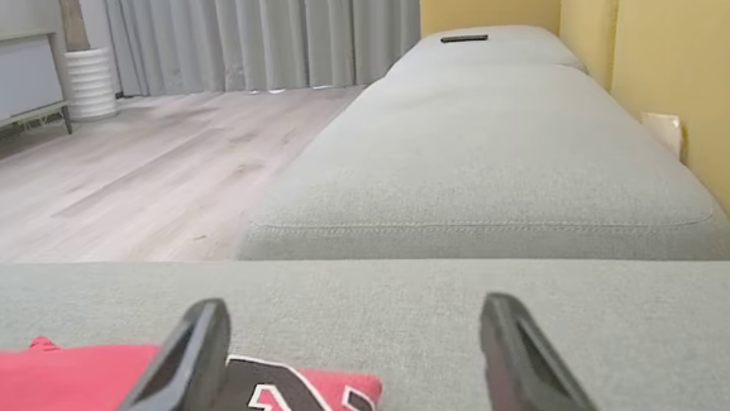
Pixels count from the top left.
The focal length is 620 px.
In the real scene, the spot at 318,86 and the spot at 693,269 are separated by three hundred sixty-seven centimetres, point to point.
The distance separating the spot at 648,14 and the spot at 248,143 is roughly one hundred seventy-five centimetres.
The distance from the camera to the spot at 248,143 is two hundred sixty-four centimetres.
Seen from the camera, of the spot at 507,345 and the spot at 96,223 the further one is the spot at 96,223.
